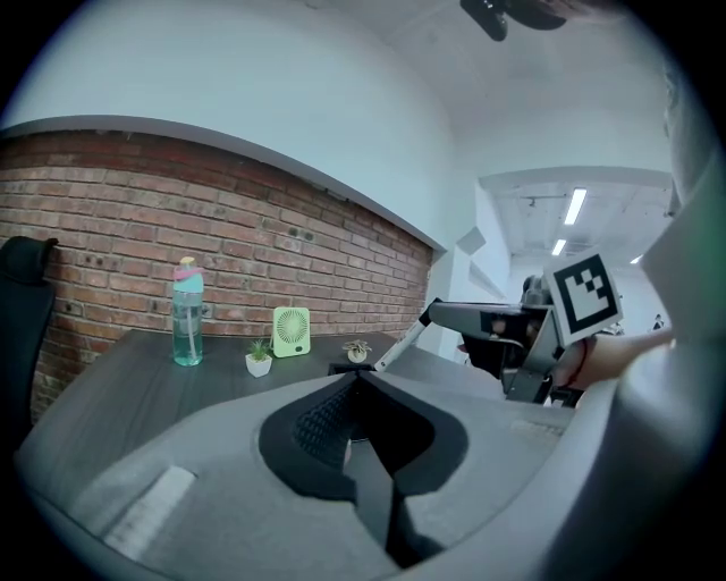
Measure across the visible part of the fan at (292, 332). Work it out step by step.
True size ≈ 12.6 cm
Opposite edges: (272, 332), (309, 332)
Apparent size = 309 - 272 = 37 px
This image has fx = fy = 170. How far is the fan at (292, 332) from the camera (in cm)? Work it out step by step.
Distance from the camera = focal length × true size / apparent size = 170 × 12.6 / 37 = 57.9 cm
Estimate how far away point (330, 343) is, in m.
0.728
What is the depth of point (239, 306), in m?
0.567
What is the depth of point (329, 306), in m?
0.821
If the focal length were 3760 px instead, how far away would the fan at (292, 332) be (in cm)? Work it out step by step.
Distance from the camera = focal length × true size / apparent size = 3760 × 12.6 / 37 = 1280.4 cm
